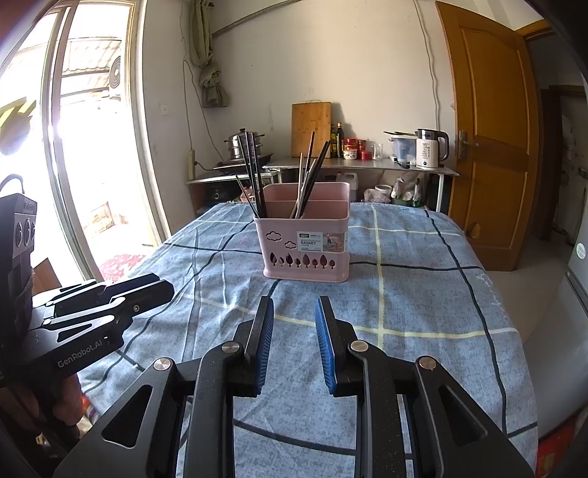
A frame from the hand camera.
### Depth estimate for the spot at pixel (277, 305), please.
Approximately 0.32m.

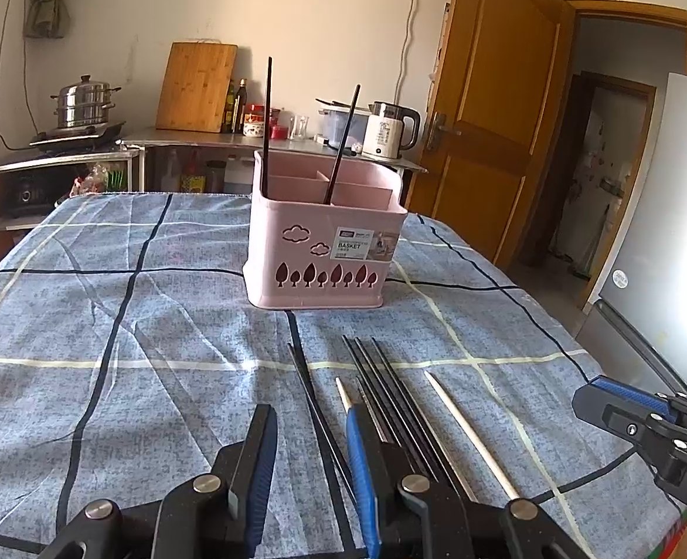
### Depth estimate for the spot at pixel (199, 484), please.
Approximately 0.07m.

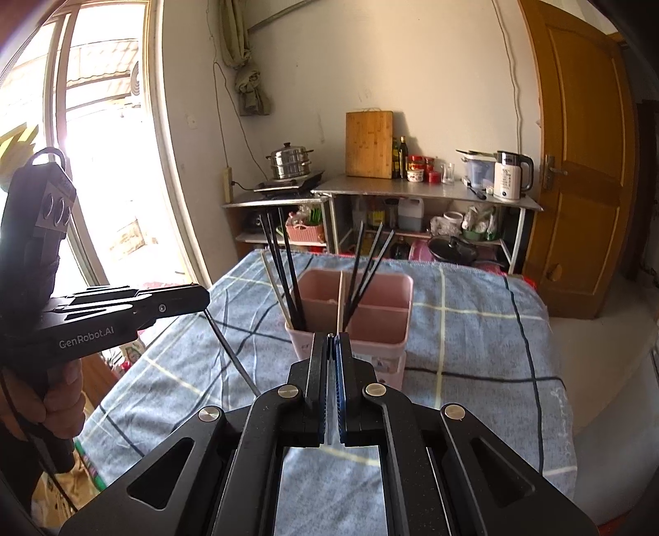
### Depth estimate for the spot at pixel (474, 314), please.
Approximately 0.42m.

